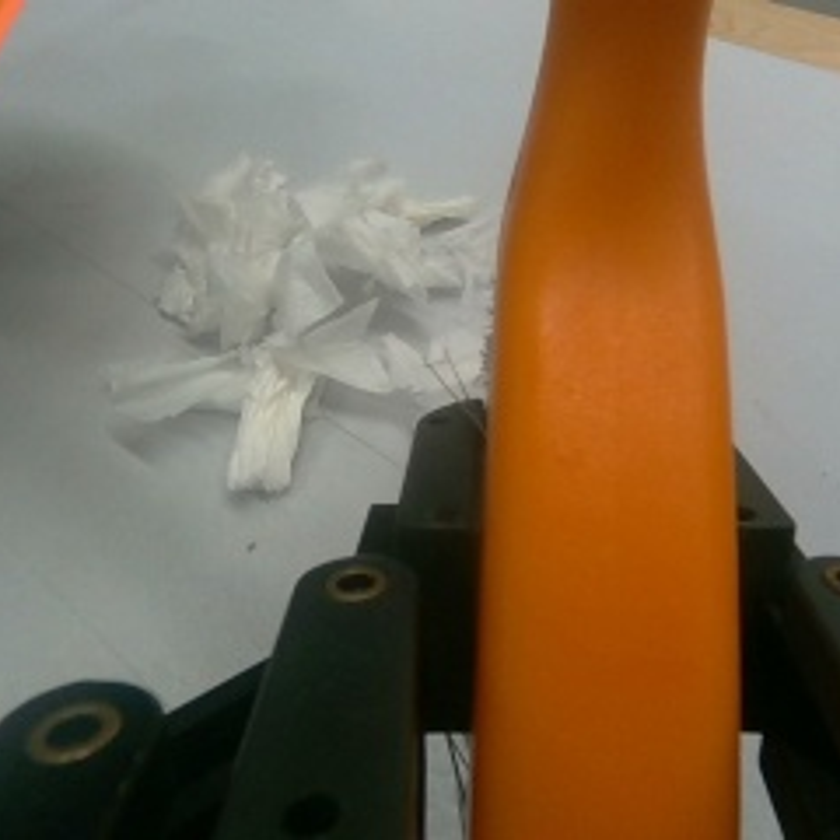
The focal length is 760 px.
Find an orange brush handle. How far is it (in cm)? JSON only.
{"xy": [610, 603], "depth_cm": 6.7}
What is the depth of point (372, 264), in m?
0.26
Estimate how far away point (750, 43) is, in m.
0.43
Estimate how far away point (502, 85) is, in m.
0.38
